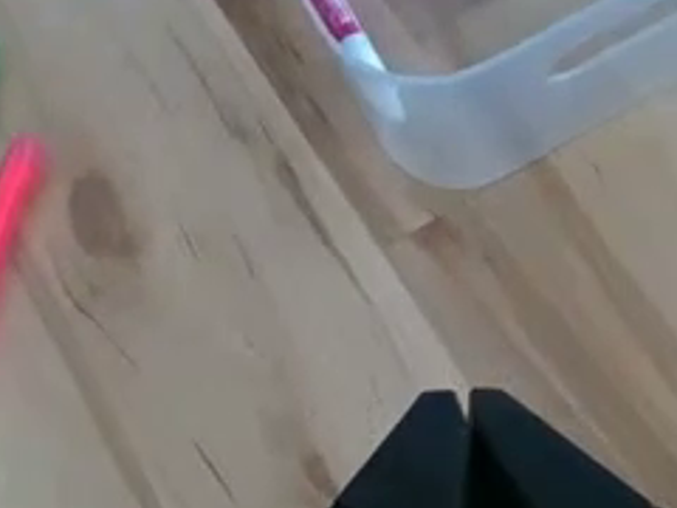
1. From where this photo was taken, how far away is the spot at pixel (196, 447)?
Depth: 25.4 centimeters.
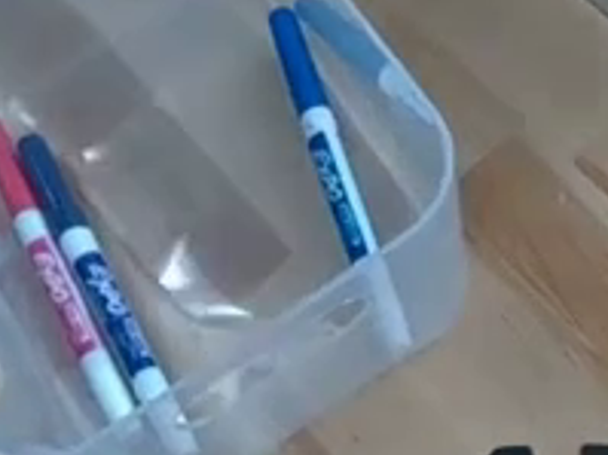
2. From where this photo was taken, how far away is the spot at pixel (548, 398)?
Depth: 29.1 centimeters.
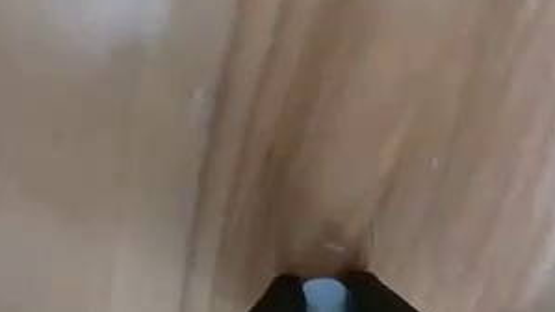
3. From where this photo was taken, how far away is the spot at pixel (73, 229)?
Depth: 9.8 centimeters.
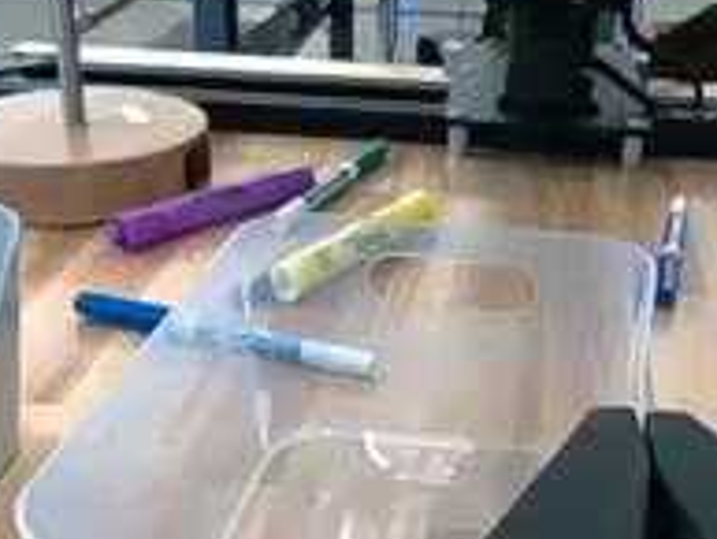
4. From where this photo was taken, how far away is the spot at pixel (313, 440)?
Depth: 44.0 centimeters.
